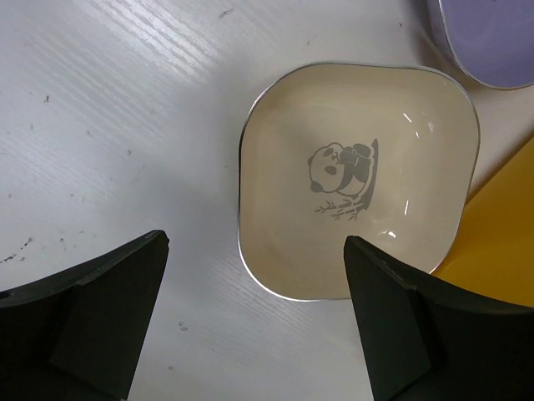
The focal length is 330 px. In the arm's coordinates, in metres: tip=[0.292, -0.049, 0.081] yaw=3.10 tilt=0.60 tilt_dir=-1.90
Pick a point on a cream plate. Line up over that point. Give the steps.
Cream plate: at (362, 150)
Going straight down, the gripper lands at: (238, 199)
Offset right in the picture ≈ 0.083 m
Offset up in the picture ≈ 0.029 m
Picture right, in the arm's axes = (cos(yaw), sin(yaw)) = (cos(3.10), sin(3.10)) = (-0.999, 0.042)
Picture up, in the arm's axes = (-sin(yaw), cos(yaw)) = (-0.042, -0.999)
Move = offset right × picture right + offset up × picture up = 0.083 × (-0.999, 0.042) + 0.029 × (-0.042, -0.999) = (-0.084, -0.025) m
New position = tip + move = (0.292, -0.049) + (-0.084, -0.025) = (0.208, -0.074) m
Length of the move = √((-0.084)² + (-0.025)²) = 0.088 m
Lined up already (within 0.02 m)? 0.088 ≥ 0.02, so no
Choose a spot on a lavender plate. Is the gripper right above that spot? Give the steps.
Lavender plate: at (485, 35)
Going straight down, the gripper lands at: (238, 199)
Offset right in the picture ≈ 0.157 m
Offset up in the picture ≈ 0.102 m
Picture right, in the arm's axes = (cos(yaw), sin(yaw)) = (cos(3.10), sin(3.10)) = (-0.999, 0.042)
Picture up, in the arm's axes = (-sin(yaw), cos(yaw)) = (-0.042, -0.999)
Move = offset right × picture right + offset up × picture up = 0.157 × (-0.999, 0.042) + 0.102 × (-0.042, -0.999) = (-0.161, -0.095) m
New position = tip + move = (0.292, -0.049) + (-0.161, -0.095) = (0.131, -0.144) m
Length of the move = √((-0.161)² + (-0.095)²) = 0.187 m
Lined up (within 0.02 m)? 0.187 ≥ 0.02, so no
